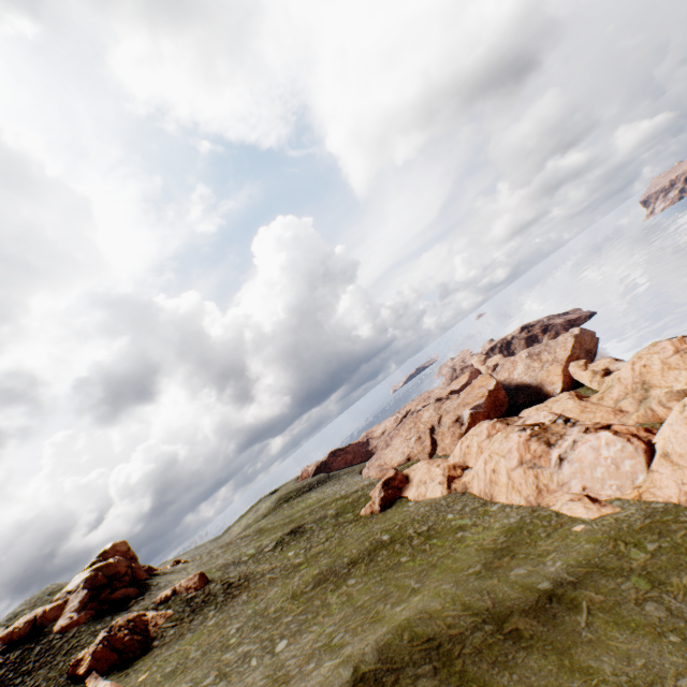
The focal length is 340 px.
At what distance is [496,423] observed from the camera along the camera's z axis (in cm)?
4984

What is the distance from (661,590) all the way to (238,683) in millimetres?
22515

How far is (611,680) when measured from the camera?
39.0 ft

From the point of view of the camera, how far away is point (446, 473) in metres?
46.1

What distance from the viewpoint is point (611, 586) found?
16.4 metres

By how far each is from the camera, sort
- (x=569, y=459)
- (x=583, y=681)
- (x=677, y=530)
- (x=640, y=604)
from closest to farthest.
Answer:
(x=583, y=681), (x=640, y=604), (x=677, y=530), (x=569, y=459)

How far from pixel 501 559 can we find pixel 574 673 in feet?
35.3

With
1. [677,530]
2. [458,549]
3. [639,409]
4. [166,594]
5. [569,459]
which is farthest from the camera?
[639,409]

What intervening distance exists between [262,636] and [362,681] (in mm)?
16185

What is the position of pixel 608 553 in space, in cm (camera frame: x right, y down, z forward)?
(1476, 1170, 1916)

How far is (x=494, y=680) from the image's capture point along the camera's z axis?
44.0ft

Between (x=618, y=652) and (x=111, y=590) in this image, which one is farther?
(x=111, y=590)

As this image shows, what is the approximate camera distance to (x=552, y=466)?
31062 mm

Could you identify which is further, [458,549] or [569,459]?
[569,459]

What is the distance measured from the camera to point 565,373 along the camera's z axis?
73.9 meters

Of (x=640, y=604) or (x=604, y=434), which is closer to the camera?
(x=640, y=604)

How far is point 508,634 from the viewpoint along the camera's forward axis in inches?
599

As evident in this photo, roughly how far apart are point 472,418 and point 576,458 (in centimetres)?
3715

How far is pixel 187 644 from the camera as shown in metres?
30.3

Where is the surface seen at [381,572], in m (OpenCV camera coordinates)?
(3.26, 19.62, 29.41)

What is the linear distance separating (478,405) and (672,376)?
32156 millimetres

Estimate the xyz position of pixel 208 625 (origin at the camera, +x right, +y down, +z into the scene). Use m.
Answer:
(-12.67, 26.51, 32.31)

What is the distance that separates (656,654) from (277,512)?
244 feet
